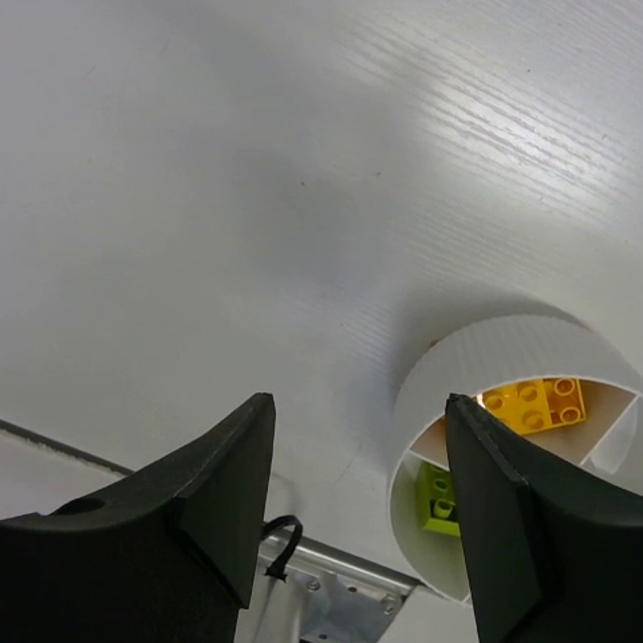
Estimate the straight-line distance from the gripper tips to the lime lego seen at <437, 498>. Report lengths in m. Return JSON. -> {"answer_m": 0.174}
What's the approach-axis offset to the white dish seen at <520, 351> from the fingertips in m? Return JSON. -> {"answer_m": 0.071}
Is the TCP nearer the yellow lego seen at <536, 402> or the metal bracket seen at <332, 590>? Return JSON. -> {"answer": "yellow lego"}
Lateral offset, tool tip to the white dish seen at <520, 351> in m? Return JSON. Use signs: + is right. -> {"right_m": 0.074}
